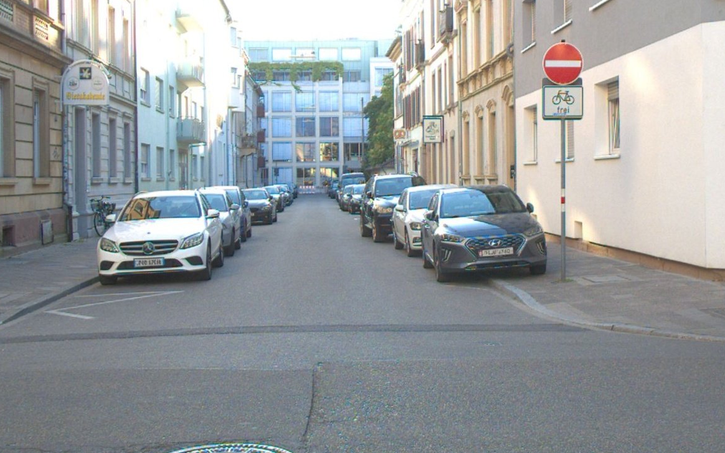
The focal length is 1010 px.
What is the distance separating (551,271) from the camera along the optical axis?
53.8 ft

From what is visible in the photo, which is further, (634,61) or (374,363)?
(634,61)

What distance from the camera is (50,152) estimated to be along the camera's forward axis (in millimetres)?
24750

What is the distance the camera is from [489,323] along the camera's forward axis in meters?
11.2

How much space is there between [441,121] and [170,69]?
12.2 metres

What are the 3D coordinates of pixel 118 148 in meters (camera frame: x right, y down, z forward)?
(-8.05, -2.45, 33.33)

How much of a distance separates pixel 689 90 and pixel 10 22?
14226 millimetres

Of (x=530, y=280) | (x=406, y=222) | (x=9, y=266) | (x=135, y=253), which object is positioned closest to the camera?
(x=530, y=280)

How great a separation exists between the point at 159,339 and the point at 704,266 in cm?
788

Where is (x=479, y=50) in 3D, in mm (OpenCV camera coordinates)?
(3953, -5658, 33507)

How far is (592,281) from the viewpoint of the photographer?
47.2 feet

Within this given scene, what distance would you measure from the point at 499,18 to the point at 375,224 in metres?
6.93

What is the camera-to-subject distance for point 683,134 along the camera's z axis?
1443 cm

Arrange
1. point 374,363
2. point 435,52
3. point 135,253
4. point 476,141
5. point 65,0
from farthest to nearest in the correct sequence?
point 435,52
point 476,141
point 65,0
point 135,253
point 374,363

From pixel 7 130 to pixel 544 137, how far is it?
472 inches

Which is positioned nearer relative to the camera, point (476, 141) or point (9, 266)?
point (9, 266)

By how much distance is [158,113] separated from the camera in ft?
137

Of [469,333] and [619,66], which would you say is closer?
[469,333]

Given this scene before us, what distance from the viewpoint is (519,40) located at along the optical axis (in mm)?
25848

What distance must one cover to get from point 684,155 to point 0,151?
14.4m

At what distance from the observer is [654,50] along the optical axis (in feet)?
50.6

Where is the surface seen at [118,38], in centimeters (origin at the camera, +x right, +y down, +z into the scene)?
(-810, -595, 3332)

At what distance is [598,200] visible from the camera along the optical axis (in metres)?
19.0
